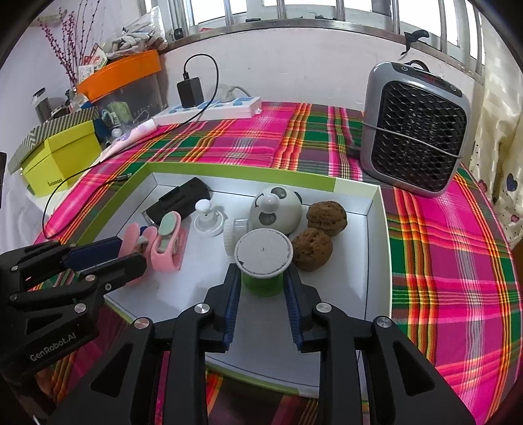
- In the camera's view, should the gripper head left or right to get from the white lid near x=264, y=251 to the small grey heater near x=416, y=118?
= right
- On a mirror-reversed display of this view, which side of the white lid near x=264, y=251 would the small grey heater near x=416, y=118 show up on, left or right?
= left
